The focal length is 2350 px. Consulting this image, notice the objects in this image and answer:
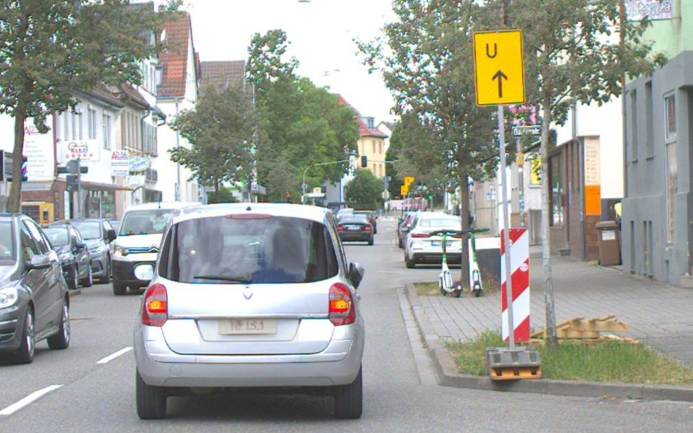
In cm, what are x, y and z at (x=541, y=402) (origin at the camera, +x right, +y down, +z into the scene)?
(151, 143, 1829)

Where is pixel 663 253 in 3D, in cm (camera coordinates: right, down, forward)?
(622, 72, 4630)

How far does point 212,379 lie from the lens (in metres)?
16.2

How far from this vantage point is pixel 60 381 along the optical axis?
68.3 feet

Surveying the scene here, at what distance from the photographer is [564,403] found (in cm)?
1846

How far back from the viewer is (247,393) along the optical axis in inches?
660

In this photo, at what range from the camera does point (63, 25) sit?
44.4 meters

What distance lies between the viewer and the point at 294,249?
16279 millimetres

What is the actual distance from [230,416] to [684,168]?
2690 centimetres

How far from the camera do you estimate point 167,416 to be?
54.3ft

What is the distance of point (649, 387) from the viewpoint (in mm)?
19076

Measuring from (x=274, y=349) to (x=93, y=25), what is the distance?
29.8 metres

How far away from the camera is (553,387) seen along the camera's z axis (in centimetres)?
1987

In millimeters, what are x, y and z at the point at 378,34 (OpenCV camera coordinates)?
(616, -3472, 45178)
